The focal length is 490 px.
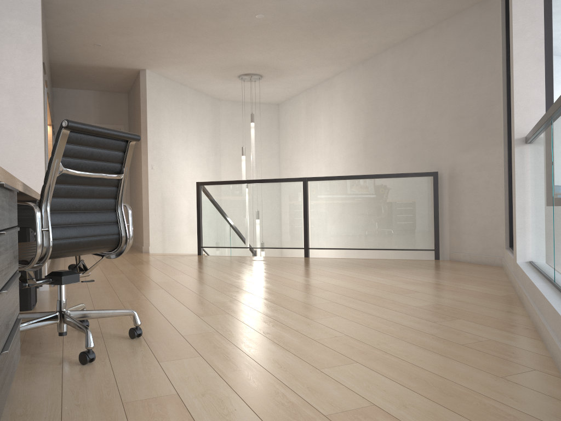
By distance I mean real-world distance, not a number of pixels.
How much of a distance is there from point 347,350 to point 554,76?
2.74m

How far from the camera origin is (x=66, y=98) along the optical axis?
8.16m

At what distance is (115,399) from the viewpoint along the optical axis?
5.28 feet

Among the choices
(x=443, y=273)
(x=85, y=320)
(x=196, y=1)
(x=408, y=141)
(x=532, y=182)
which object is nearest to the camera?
(x=85, y=320)

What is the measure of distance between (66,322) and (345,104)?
5.99 m

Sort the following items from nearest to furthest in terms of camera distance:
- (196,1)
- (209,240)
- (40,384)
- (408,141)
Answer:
(40,384), (196,1), (408,141), (209,240)

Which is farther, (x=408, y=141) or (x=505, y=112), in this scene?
(x=408, y=141)

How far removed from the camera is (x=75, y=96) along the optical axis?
8.22 m

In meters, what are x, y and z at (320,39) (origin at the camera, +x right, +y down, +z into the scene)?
(0.50, -2.12, 6.02)

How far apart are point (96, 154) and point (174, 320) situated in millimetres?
1073

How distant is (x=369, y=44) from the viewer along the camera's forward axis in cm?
624

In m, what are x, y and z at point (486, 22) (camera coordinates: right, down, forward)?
(2.09, -1.91, 4.93)

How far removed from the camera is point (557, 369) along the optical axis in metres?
1.81

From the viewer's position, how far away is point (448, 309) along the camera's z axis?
9.45ft

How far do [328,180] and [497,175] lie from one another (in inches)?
76.3

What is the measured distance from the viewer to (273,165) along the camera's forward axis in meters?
9.69

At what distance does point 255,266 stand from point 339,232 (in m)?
1.27

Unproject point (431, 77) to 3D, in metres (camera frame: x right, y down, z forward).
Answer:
(1.77, -1.55, 5.68)

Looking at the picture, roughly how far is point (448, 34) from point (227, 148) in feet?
16.1

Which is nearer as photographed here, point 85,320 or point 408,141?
point 85,320

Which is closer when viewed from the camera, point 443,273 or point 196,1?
point 443,273

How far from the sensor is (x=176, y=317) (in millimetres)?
2817

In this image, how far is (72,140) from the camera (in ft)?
6.59
